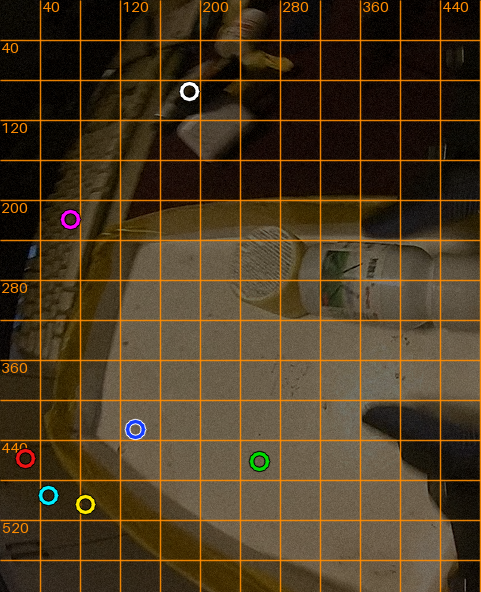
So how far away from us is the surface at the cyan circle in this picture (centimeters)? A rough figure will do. roughly 102 cm
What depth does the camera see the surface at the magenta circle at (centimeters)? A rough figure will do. roughly 35 cm
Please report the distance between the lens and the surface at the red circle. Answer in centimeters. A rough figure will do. roughly 121 cm
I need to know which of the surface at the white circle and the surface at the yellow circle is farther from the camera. the surface at the yellow circle
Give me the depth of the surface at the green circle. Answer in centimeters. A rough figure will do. roughly 17 cm
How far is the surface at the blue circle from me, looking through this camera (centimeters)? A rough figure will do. roughly 24 cm
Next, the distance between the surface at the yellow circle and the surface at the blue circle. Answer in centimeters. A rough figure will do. roughly 118 cm
